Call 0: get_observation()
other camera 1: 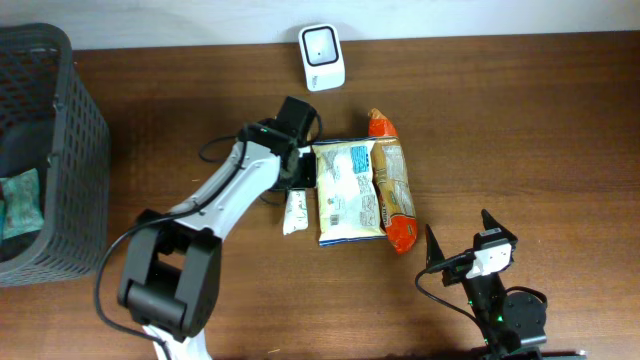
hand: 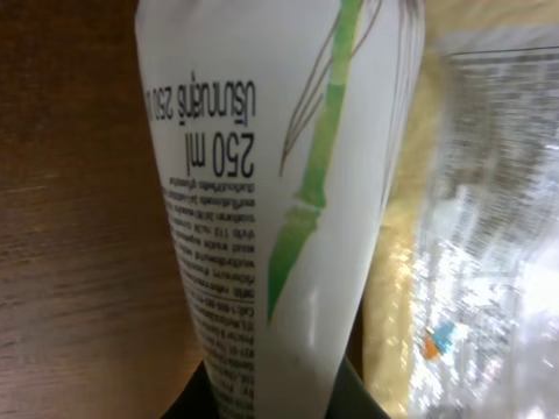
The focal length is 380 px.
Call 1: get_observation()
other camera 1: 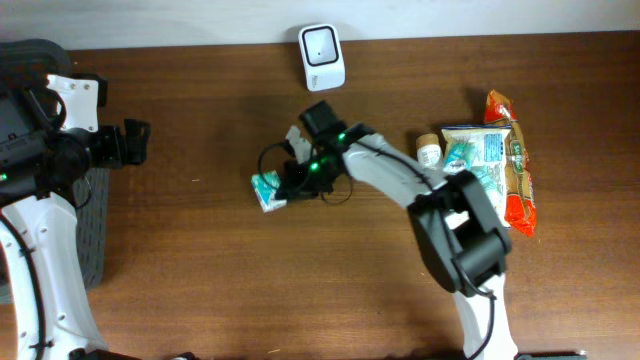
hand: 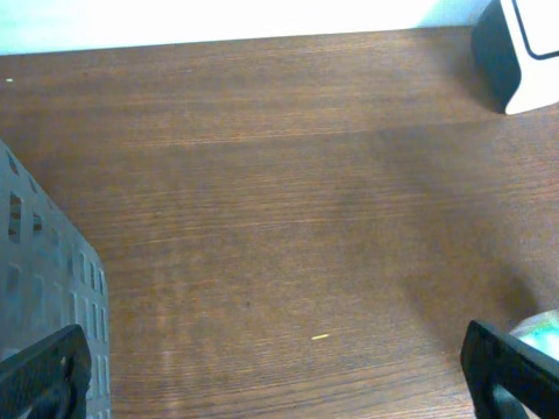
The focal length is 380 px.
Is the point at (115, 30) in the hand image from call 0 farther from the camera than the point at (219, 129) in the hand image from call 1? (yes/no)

no

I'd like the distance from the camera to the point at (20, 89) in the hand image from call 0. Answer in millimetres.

approx. 131 millimetres

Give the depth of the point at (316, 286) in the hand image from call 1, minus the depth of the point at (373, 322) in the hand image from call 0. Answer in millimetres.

209 millimetres

